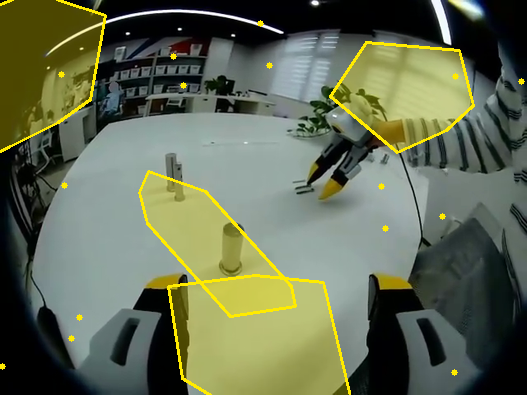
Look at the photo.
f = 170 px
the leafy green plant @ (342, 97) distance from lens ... 0.74m.
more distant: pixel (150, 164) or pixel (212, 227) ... Pixel (150, 164).
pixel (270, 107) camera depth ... 2.99m.
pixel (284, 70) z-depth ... 3.14m.
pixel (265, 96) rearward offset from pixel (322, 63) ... 1.05m.
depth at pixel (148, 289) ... 0.07m.
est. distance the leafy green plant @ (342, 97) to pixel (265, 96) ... 3.31m.
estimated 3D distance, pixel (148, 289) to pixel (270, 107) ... 3.45m.
